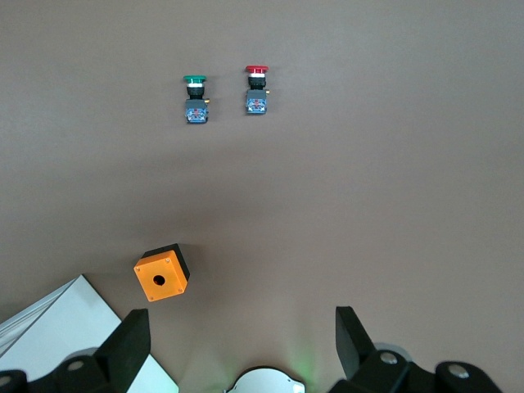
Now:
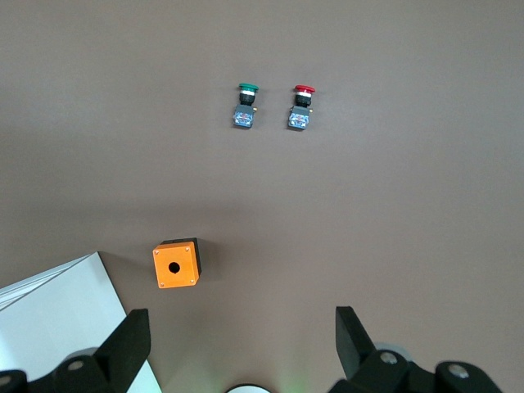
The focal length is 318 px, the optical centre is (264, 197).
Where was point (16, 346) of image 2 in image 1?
out of view
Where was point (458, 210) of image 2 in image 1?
[442, 167]
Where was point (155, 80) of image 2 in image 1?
[92, 88]
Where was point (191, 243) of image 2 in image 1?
[172, 252]
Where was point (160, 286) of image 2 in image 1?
[150, 299]
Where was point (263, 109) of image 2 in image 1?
[216, 98]
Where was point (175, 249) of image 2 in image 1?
[156, 262]
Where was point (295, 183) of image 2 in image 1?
[267, 171]
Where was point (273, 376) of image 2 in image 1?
[282, 356]
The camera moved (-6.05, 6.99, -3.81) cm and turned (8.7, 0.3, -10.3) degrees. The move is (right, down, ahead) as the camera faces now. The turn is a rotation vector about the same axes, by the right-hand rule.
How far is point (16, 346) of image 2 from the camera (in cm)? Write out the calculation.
In image 1: out of view, so can't triangulate
Depth by eye ≈ 39.8 cm
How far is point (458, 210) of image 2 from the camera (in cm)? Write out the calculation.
In image 1: (442, 167)
Lens distortion: small
Corrected for the turn = (442, 167) rotated by (-8.7, -0.3, 10.3) degrees = (439, 247)
Parallax in y = 247 - 210 = 37 px
Pixels from centre = 247 - 197 = 50 px
Depth = (focal length × move down - pixels from centre × move ahead) / parallax = (318 × 6.99 - 50 × (-3.81)) / 37 = (2222.82 - (-190.5)) / 37 = 2413.32 / 37 = 65.2 cm
